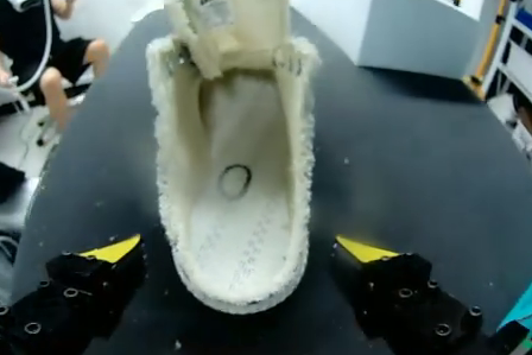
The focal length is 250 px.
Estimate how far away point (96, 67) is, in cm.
113.8
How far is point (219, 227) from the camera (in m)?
0.146
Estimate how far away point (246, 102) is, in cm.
22.5
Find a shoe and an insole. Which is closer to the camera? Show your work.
Shoe: pixel (225, 200), depth ≈ 16.2 cm
Insole: pixel (238, 246), depth ≈ 13.6 cm
Depths: 13.6 < 16.2
Closer to the camera: insole
